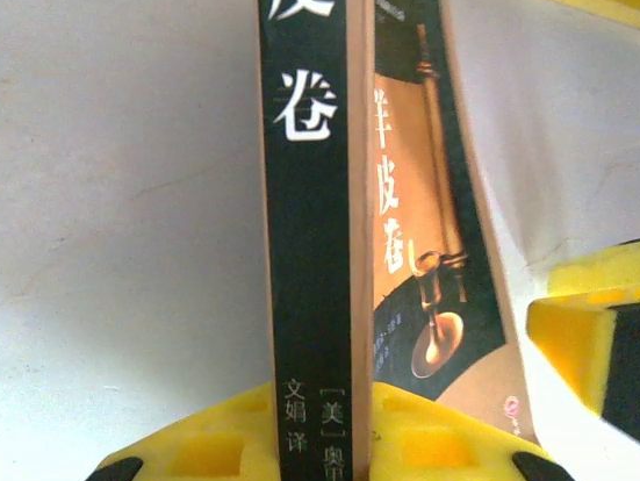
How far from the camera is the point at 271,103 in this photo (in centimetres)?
5.8

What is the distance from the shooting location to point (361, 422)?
6.4 centimetres

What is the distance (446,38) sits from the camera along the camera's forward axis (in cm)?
19.3

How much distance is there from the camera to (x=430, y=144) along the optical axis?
18.3 cm

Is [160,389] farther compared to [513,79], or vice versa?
[513,79]

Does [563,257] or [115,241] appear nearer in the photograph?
[115,241]

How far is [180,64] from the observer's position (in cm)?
14.4

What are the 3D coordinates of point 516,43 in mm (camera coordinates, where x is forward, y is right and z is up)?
(215, 94, 94)

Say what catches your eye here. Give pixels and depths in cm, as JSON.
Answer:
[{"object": "brown book", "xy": [310, 178], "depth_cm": 5.8}]

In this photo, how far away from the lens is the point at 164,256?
0.139 m

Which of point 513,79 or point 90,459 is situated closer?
point 90,459

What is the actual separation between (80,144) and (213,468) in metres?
0.100

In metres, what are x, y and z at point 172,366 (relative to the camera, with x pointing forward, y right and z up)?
(0.138, -0.045, -0.038)

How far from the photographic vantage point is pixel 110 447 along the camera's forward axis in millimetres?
129

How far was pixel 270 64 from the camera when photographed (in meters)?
0.057

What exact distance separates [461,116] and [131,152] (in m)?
0.136

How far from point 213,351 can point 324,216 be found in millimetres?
99

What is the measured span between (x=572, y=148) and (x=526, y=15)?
0.227 feet
